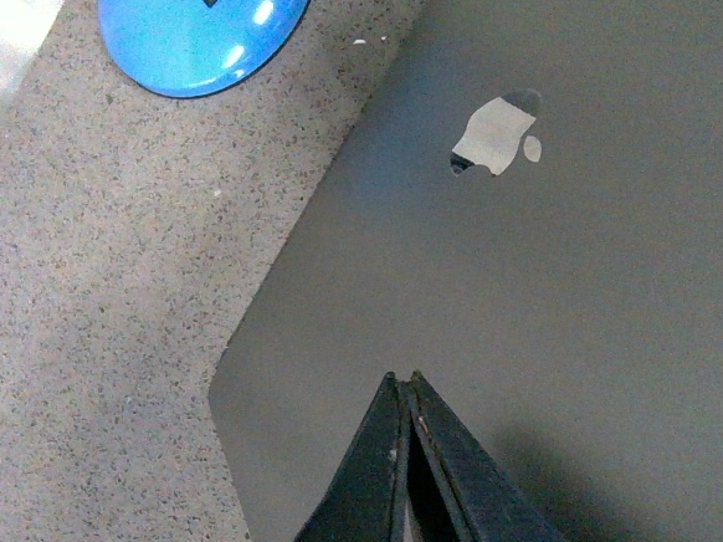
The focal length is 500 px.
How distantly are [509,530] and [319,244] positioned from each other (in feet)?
0.608

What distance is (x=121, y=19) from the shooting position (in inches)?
11.14

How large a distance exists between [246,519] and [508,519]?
203 mm

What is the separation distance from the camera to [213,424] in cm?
24.6

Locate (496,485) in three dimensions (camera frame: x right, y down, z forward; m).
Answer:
(0.019, 0.030, 0.069)

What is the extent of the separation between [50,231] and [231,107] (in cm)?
13.9

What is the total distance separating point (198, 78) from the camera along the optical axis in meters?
0.268

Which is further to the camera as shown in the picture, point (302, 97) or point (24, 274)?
point (24, 274)

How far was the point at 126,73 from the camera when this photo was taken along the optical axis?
0.300 m

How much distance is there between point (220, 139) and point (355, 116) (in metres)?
0.078

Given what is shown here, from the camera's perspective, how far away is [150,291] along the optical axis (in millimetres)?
269

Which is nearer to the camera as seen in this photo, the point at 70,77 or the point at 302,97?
the point at 302,97

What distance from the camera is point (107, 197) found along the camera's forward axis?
0.289m

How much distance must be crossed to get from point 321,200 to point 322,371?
81mm

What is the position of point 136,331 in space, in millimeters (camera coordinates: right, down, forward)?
(-124, 33, 268)

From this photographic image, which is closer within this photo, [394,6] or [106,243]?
[394,6]

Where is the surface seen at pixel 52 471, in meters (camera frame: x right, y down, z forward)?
(-0.175, 0.114, 0.272)

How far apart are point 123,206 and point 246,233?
84mm

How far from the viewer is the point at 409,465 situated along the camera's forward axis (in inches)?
3.21

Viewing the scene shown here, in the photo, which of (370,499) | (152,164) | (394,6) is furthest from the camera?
(152,164)

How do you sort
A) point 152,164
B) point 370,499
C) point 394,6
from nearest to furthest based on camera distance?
1. point 370,499
2. point 394,6
3. point 152,164

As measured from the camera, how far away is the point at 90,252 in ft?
0.941

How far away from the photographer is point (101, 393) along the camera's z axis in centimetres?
26.9
